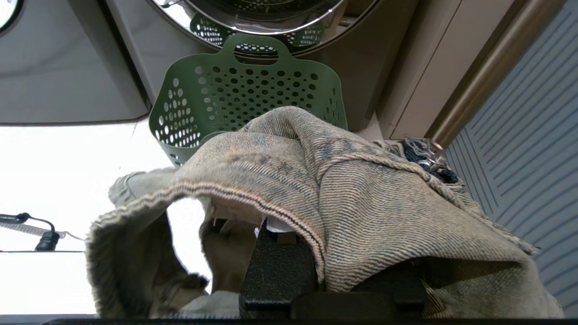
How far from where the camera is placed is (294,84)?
722mm

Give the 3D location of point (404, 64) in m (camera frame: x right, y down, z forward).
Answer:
(0.299, -0.257, 0.767)

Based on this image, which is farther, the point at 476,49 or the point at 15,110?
the point at 15,110

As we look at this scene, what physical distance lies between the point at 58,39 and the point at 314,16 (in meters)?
0.589

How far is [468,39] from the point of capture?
646mm

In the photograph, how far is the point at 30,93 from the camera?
790 millimetres

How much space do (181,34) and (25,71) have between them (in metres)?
0.436

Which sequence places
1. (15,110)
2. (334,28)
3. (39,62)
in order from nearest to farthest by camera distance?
(334,28) < (39,62) < (15,110)

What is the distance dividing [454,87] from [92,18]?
0.886m

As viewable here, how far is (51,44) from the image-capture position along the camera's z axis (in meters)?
0.683

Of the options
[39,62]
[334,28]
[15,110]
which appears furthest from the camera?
[15,110]

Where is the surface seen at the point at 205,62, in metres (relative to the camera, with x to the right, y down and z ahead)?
(-0.193, -0.230, 0.673)

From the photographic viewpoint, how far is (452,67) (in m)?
0.707

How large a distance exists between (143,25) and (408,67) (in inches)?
24.95

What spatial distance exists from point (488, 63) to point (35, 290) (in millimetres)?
1156

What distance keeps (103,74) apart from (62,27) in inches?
5.32

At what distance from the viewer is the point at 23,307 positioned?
631mm

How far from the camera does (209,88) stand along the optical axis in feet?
2.384

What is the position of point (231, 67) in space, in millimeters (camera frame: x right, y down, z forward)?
(-136, -222, 686)

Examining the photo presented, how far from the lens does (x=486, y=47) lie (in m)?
0.664

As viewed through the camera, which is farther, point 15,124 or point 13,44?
point 15,124

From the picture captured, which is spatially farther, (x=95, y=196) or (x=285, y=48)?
(x=95, y=196)

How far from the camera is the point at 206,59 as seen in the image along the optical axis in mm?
667
